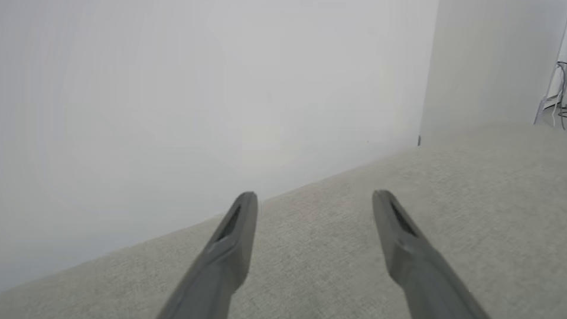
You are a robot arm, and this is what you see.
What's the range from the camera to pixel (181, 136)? 0.380 meters
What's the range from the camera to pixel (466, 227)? 0.211 meters
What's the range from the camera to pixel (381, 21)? 0.487 meters
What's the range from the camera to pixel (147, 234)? 0.394 meters
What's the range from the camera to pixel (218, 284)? 0.075 meters
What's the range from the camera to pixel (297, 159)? 0.489 meters
